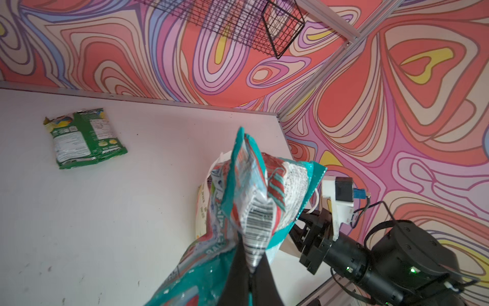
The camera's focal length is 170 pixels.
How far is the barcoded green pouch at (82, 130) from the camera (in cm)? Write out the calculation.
True span: about 14.1 cm
Endpoints: (76, 112), (94, 163)
Span in pixels = sqrt((94 - 76)^2 + (163 - 112)^2) = 54 px
Distance = focal length * true span / span in pixels = 170 * 14.1 / 54 = 44.4 cm
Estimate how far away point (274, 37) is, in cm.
57.5
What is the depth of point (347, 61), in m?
0.683
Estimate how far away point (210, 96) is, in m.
0.716
